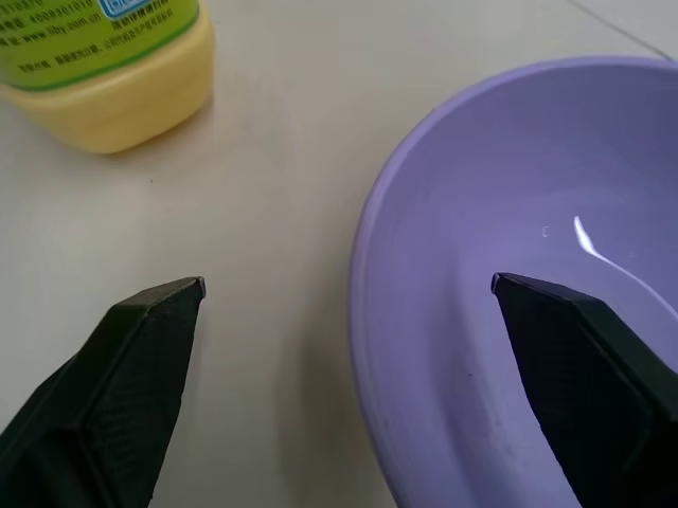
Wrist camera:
The bowl at x=531, y=265 is at a depth of 12.5 cm.
Given the point at x=635, y=255 and the point at x=553, y=87, the farther one from the lens is the point at x=635, y=255.
The distance from the point at x=448, y=465 to the point at x=635, y=255 is 9.2 cm.
The distance between the camera and the point at x=261, y=141 comes out to 15.6 cm.
From the viewpoint of this photo, the point at x=448, y=465 is 9.5 cm away.
